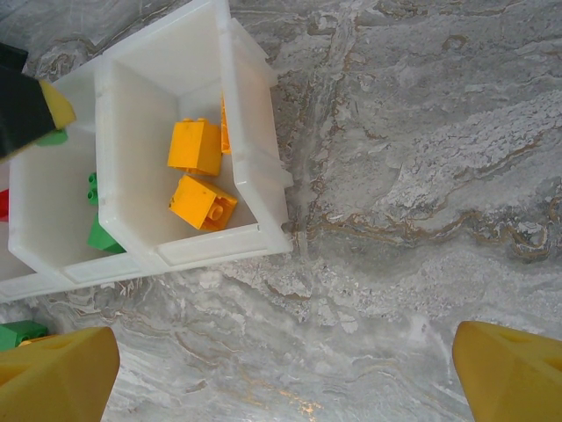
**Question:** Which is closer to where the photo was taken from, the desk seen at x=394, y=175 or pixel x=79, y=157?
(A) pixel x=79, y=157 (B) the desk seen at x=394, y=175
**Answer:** B

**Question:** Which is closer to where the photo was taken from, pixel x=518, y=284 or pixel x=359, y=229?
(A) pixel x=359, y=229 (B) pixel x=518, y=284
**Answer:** B

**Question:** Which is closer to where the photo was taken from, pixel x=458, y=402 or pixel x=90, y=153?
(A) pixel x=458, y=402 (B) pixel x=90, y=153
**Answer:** A

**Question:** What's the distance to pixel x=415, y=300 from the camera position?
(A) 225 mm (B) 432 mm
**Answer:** A

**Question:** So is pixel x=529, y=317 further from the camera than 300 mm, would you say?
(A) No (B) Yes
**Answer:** A

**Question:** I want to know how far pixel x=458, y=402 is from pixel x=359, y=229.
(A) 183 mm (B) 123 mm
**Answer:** B

